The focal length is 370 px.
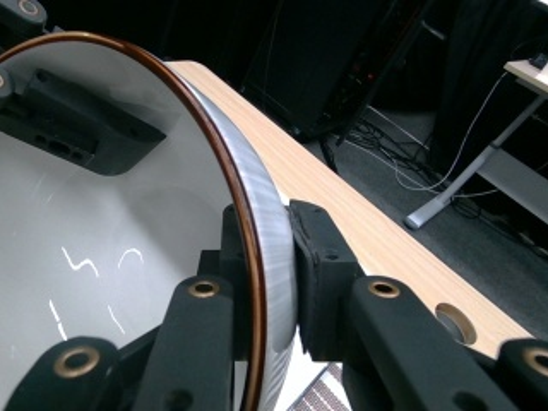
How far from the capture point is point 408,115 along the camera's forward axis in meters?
2.222

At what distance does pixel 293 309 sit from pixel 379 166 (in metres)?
2.069

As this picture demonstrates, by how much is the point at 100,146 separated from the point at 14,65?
0.143 feet

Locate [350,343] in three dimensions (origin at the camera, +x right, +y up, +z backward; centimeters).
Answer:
(1.4, -2.6, -7.2)

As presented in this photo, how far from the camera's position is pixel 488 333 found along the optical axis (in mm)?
438

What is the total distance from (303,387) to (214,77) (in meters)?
0.503

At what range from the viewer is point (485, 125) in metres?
1.826

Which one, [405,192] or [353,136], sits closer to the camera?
[405,192]

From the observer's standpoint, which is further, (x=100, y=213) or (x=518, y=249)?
(x=518, y=249)

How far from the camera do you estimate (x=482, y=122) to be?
1.840 metres

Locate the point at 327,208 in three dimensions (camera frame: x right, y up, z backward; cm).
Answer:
(6.7, -0.3, -48.3)

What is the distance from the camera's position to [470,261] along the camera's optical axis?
70.14 inches

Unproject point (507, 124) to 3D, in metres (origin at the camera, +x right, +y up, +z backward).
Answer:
(1.028, 0.360, -1.740)

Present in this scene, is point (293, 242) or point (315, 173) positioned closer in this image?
point (293, 242)

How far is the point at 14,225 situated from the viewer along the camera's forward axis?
14.1cm

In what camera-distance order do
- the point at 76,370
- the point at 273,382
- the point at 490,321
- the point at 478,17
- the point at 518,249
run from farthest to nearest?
1. the point at 518,249
2. the point at 478,17
3. the point at 490,321
4. the point at 273,382
5. the point at 76,370

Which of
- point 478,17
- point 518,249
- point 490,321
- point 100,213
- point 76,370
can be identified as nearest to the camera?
point 76,370

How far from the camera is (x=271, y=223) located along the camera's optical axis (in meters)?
0.077

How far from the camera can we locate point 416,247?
1.651 feet

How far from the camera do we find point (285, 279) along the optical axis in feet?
0.252

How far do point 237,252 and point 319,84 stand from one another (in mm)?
1717

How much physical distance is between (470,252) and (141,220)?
196.1cm

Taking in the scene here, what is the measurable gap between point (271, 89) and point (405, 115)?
88.7cm
